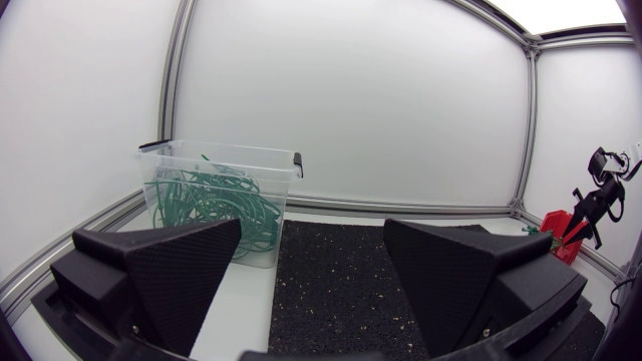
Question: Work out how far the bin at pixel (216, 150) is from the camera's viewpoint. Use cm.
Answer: 45.6 centimeters

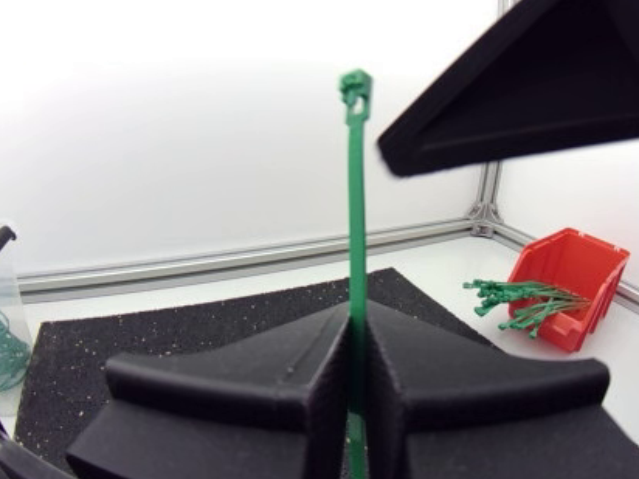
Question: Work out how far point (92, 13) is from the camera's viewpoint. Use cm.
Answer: 37.4 centimeters

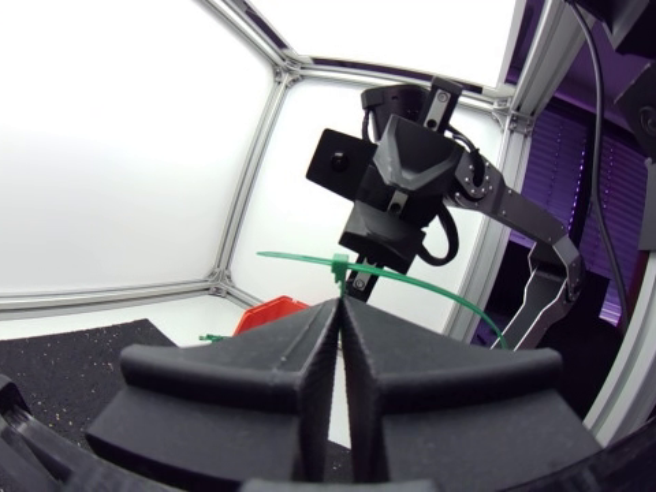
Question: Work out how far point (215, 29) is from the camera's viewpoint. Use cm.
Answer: 61.8 centimeters

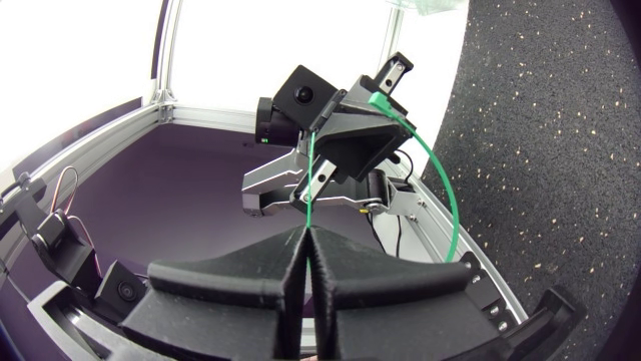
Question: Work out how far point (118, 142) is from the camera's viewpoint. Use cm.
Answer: 44.2 centimeters

